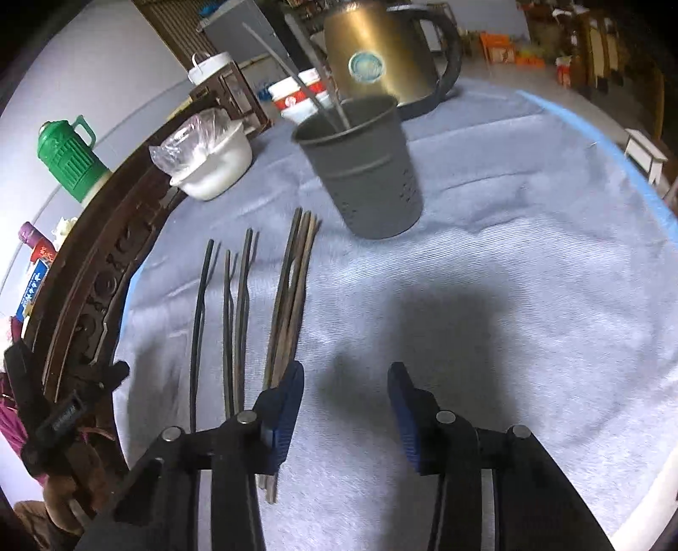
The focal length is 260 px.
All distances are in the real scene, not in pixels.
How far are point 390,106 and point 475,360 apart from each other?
0.181 m

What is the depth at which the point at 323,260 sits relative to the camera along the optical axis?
0.224 meters

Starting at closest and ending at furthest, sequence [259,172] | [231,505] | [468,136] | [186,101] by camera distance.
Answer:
[231,505]
[468,136]
[259,172]
[186,101]

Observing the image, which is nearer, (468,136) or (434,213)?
(434,213)

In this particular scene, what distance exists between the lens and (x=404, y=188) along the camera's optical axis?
0.579 ft

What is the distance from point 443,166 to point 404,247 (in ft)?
0.387

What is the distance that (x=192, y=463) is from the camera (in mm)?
61

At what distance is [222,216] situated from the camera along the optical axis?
36.8 centimetres

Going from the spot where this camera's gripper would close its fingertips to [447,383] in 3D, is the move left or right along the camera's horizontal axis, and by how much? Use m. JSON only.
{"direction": "right", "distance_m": 0.061}

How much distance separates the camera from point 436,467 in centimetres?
6.5

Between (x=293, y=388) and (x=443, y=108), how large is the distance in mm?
427

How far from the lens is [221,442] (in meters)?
0.063

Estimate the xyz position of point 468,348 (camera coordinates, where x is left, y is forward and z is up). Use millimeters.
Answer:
(-77, 145, -30)

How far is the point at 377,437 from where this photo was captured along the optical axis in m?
0.141

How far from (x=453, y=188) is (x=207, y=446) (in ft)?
0.836

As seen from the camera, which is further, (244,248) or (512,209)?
(244,248)

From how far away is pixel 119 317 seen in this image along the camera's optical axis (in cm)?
39.2

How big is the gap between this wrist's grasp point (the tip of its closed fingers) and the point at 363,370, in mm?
40

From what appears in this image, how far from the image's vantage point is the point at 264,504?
138mm

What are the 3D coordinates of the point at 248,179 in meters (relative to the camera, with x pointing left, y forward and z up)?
(0.168, 0.405, 0.212)

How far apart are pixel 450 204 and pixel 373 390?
166 millimetres

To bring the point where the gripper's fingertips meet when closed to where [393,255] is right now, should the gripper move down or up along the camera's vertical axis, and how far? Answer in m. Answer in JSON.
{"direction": "up", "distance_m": 0.070}

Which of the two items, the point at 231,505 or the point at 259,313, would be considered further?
the point at 259,313

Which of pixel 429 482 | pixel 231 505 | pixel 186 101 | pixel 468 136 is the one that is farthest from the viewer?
pixel 186 101

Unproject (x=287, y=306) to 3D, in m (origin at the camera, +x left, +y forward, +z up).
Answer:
(0.046, 0.210, -0.006)

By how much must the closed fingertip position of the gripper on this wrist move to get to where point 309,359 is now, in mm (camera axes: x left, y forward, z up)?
(25, 55, -7)

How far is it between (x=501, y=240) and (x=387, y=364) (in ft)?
0.404
